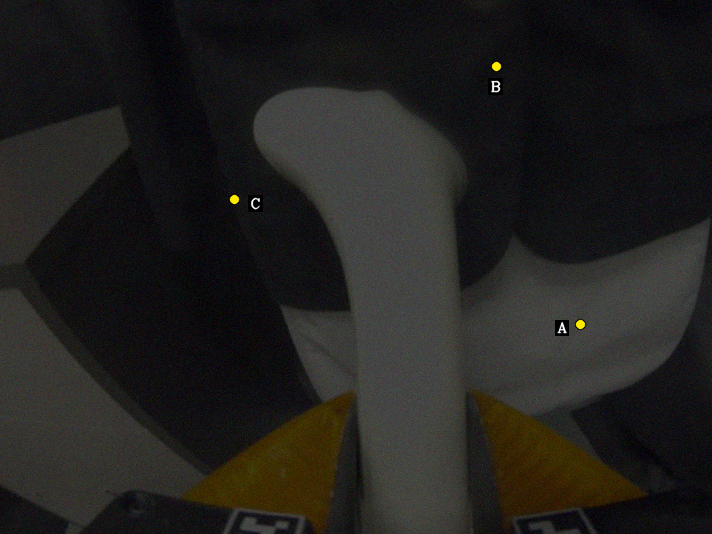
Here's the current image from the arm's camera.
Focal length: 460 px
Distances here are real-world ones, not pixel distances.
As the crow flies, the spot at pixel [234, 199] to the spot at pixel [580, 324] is 257 mm.
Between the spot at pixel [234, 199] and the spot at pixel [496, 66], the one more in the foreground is the spot at pixel [496, 66].
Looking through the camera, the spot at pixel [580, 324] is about 309 mm away.
